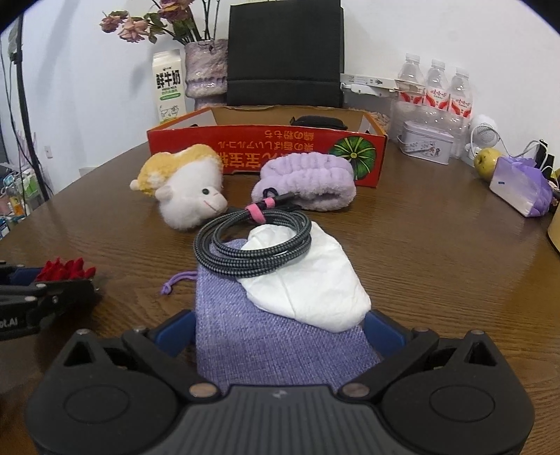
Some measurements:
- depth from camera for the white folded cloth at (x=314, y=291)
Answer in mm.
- Maybe 148mm.
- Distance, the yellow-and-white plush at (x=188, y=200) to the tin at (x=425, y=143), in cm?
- Around 44.9cm, point to point.
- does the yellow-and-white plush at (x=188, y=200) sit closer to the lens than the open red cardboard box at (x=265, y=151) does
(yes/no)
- yes
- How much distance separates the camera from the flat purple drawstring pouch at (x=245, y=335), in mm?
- Somewhere near 144mm.
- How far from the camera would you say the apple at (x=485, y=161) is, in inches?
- Roughly 14.0in from the viewpoint.
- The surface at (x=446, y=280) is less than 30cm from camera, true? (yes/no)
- yes
